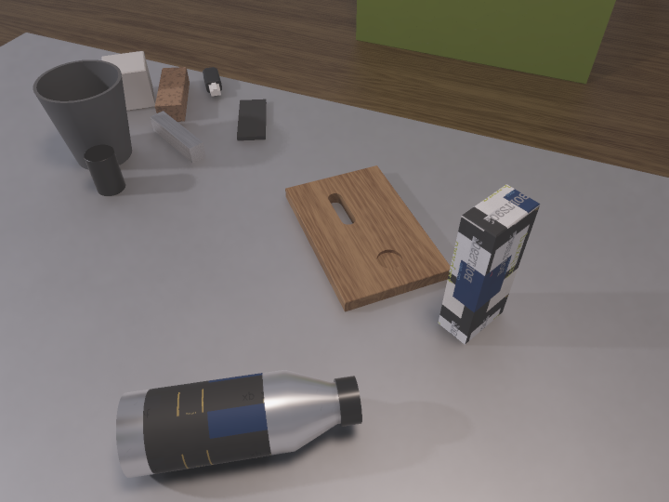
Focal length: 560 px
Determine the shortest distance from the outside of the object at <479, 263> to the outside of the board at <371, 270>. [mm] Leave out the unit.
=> 24
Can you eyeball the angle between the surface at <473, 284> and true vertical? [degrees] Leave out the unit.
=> 0
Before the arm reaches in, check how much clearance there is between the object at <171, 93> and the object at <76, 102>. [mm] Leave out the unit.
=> 41
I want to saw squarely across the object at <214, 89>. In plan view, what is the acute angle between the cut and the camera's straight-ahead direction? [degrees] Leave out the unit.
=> 74
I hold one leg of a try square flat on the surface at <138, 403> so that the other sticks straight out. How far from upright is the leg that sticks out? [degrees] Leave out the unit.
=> 13
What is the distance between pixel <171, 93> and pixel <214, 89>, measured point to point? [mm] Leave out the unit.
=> 50
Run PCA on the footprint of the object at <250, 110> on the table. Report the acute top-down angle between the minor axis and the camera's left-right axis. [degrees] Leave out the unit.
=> 4
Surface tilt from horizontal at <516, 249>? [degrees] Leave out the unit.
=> 90
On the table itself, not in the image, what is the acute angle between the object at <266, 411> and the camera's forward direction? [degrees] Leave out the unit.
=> 81
